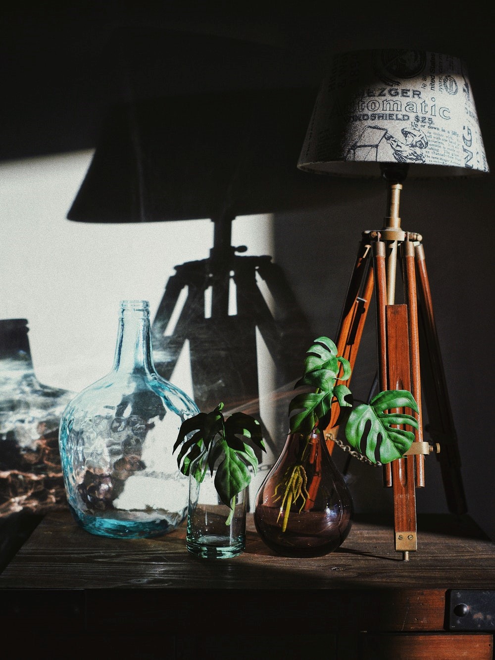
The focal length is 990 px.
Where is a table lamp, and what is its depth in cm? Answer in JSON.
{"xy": [397, 148], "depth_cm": 121.7}
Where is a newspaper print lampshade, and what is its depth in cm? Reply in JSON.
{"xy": [394, 116], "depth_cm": 121.9}
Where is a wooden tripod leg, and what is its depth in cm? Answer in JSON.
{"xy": [397, 380], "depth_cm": 125.9}
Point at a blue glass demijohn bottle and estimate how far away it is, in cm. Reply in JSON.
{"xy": [126, 441], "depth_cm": 131.4}
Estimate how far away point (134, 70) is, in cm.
143.2
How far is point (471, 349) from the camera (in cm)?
148.2
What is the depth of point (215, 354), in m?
1.466
